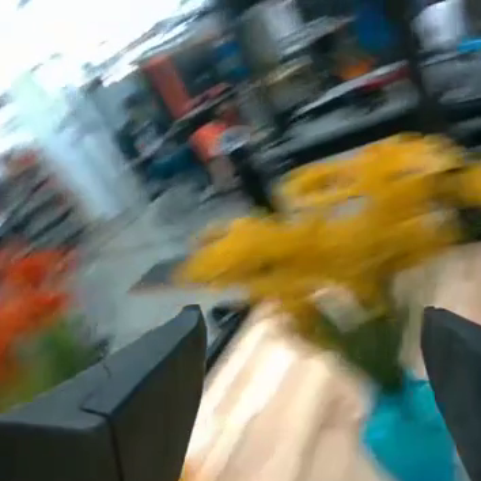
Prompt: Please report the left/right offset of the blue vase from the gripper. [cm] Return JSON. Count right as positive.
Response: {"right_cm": 9.0}

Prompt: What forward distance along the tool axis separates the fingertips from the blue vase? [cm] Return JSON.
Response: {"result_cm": 17.3}

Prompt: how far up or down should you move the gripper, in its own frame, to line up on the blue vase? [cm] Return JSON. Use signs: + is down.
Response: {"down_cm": 19.6}

